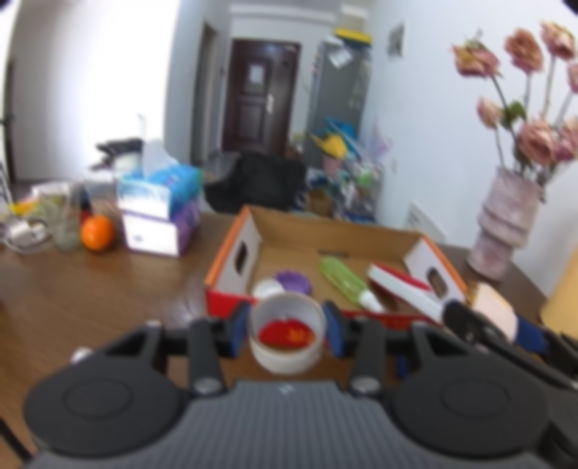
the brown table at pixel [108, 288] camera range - 12.4 inches
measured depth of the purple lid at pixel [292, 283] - 14.3 inches
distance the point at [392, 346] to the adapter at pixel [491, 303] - 4.0 inches
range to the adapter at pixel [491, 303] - 5.4 inches
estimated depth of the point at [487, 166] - 31.7 inches
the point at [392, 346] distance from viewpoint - 3.7 inches
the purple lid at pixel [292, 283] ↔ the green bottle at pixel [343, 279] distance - 2.9 inches
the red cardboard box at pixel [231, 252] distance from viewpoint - 12.9 inches
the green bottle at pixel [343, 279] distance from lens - 14.7 inches
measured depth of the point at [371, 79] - 91.8 inches
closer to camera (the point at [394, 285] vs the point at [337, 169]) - The point at [394, 285]
